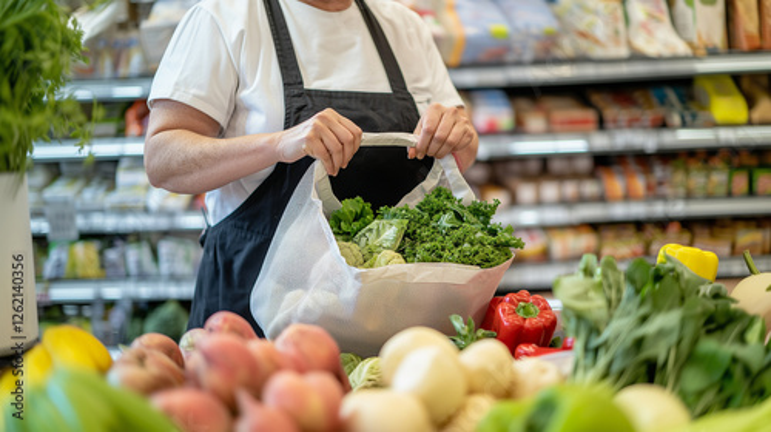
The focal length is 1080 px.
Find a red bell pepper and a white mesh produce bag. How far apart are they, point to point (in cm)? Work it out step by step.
Red bell pepper: at (520, 320), depth ≈ 149.0 cm
White mesh produce bag: at (353, 289), depth ≈ 133.5 cm
Difference across the image ≈ 23.1 cm
Depth difference = 149.0 - 133.5 = 15.5 cm
Distance = √(difference across the image² + depth difference²) = √(23.1² + 15.5²) = 27.8 cm
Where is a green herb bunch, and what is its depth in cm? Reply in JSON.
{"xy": [452, 232], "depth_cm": 143.0}
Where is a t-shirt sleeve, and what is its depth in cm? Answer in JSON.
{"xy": [198, 67], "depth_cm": 155.0}
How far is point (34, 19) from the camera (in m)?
1.100
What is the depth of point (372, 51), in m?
1.705
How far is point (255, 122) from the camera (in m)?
1.594
